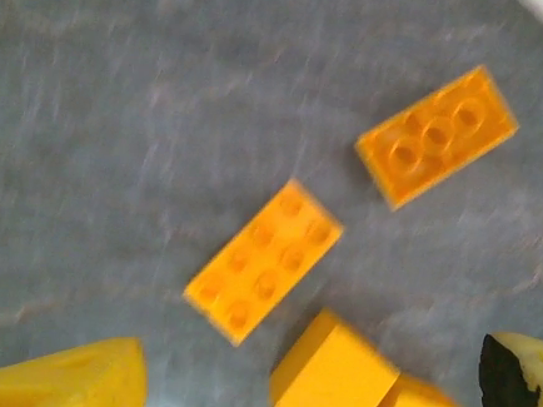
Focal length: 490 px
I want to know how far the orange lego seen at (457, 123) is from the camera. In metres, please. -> about 0.207 metres
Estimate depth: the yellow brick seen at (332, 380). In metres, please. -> about 0.184 metres
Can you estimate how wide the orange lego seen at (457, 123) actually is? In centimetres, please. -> about 3.2 centimetres
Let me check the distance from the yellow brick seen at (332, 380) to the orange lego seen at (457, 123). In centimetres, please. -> about 11.5 centimetres
